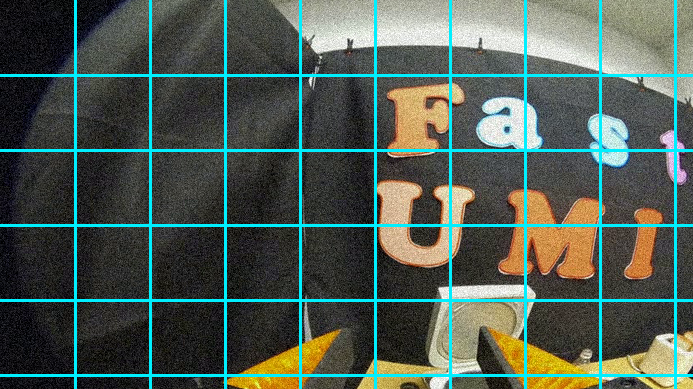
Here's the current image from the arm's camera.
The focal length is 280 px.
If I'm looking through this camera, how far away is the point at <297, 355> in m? 0.109 metres.
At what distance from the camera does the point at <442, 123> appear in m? 0.866 metres.
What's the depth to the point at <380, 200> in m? 0.927 metres.
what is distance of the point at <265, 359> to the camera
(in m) 0.706 metres.
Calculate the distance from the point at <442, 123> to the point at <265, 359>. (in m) 1.083 metres.
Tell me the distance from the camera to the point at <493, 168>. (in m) 0.773 metres.
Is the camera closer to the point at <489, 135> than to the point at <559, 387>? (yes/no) No.
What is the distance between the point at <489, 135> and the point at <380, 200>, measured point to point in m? 0.455 metres.
